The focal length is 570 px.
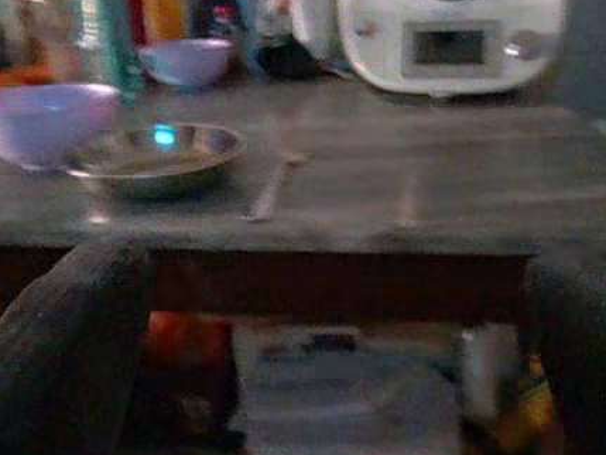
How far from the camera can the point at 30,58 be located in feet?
3.184

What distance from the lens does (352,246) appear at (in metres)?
0.389

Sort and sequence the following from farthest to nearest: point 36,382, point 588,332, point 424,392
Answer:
point 424,392 > point 588,332 > point 36,382

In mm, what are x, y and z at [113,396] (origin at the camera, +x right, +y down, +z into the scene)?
(-27, 24, 78)

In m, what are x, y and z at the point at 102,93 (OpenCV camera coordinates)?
(-0.204, -0.135, 0.571)

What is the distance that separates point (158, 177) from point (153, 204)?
22mm

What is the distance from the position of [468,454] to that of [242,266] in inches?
28.76

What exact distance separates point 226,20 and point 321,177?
1.856 ft

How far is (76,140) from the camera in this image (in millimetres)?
506

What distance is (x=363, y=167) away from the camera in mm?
494

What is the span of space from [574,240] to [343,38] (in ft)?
1.556

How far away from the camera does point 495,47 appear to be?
0.712m

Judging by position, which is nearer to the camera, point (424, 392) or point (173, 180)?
point (173, 180)

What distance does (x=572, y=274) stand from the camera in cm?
9.1

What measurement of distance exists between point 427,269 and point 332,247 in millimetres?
68

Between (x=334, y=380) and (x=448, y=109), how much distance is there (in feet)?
1.524

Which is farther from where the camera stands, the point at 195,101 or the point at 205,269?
the point at 195,101

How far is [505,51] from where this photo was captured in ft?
2.324

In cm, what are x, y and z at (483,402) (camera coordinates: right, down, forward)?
(28.6, 27.7, 90.1)

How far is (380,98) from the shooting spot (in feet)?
2.475

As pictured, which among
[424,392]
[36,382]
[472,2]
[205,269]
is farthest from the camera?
[424,392]

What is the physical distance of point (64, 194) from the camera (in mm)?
457

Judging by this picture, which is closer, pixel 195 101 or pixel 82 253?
pixel 82 253
